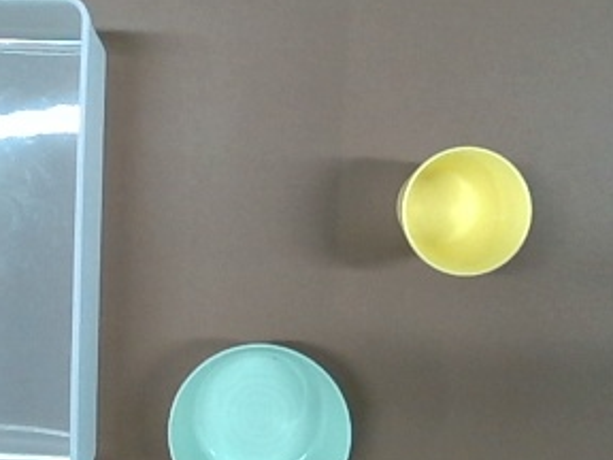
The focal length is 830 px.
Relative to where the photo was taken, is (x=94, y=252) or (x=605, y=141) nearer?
(x=94, y=252)

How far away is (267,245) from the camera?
57.7 centimetres

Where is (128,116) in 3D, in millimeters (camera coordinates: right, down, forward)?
(-124, -79, 565)

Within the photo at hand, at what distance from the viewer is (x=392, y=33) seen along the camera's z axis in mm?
573

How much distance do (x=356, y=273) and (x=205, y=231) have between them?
10.9 cm

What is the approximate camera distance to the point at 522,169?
0.58 m

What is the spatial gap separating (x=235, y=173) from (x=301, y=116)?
6.0cm

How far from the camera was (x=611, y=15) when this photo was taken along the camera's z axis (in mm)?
581

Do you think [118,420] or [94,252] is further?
[118,420]

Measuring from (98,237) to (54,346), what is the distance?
8.6cm

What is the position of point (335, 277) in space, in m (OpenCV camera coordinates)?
(0.019, 0.033, 0.581)

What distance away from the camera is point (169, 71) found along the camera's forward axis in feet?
1.85

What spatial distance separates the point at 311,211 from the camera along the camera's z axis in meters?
0.58

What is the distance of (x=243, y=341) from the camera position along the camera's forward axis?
22.84 inches

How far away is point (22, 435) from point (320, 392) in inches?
8.44

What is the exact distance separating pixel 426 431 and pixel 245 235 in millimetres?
188

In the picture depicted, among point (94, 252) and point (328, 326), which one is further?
point (328, 326)

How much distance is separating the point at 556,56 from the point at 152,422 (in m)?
0.38

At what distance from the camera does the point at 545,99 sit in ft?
1.91

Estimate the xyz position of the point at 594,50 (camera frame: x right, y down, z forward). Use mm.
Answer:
(196, -124, 582)

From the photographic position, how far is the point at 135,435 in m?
0.58
